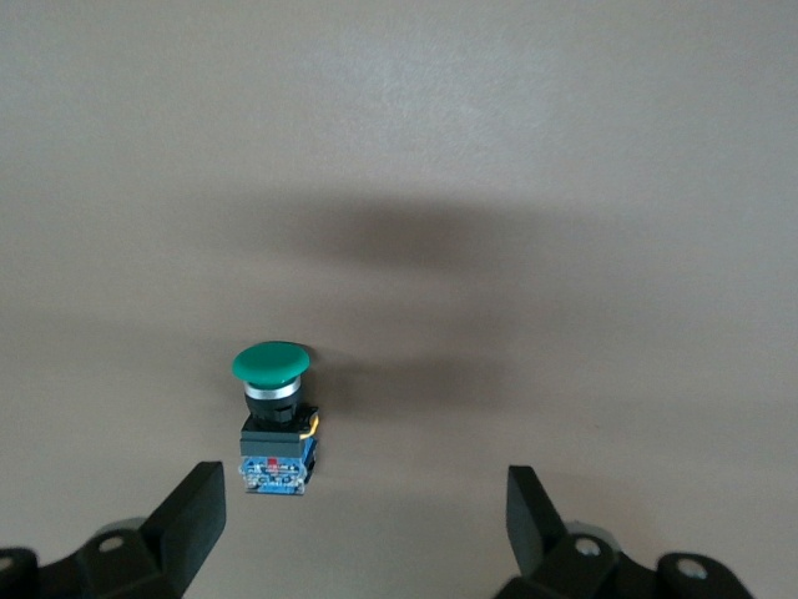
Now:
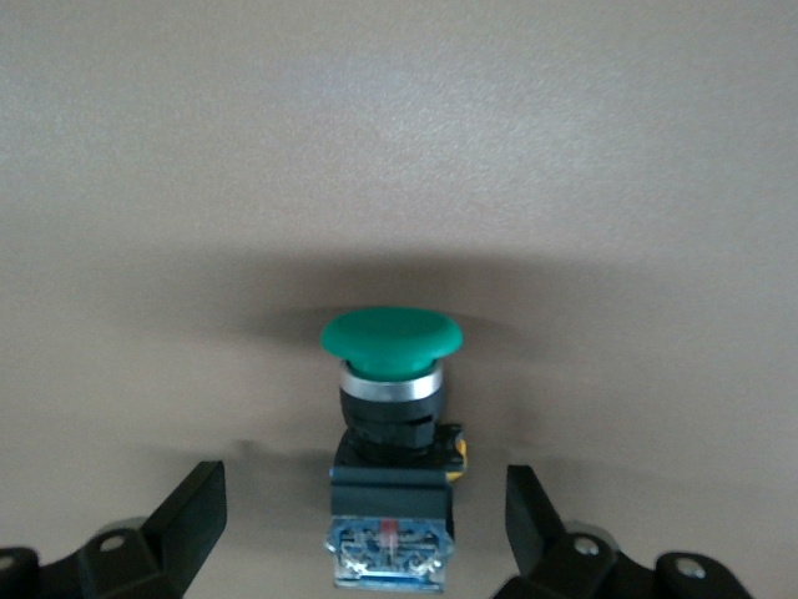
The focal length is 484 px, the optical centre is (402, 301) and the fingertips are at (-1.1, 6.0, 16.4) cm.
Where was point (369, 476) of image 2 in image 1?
[260, 436]
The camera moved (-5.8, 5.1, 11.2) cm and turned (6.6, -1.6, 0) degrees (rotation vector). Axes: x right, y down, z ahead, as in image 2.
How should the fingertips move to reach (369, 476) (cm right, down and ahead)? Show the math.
Same point in image 1: (260, 436)
Lens distortion: small
Without the rotation = (260, 436) rotated by (-6.6, 1.6, 0) degrees = (269, 497)
Parallax in x = 269 - 369 = -100 px
Pixels from centre = 269 - 402 = -133 px
Depth = (focal length · move right - pixels from centre · move ahead) / parallax = (484 · (-5.8) - (-133) · 11.2) / (-100) = (-2807.2 - (-1489.6)) / (-100) = -1317.6 / (-100) = 13.2 cm
Right of the camera = (x - centre x) · depth / focal length = (369 - 402) · 13.2 / 484 = -0.9 cm
Down from the camera = (y - centre y) · depth / focal length = (476 - 301) · 13.2 / 484 = 4.8 cm
Offset = (right, down, depth) - fingertips = (-0.9, 4.8, 13.2) - (-1.1, 6.0, 16.4) = (0.2, -1.2, -3.2) cm
Would closing now pinch that exact spot? maybe
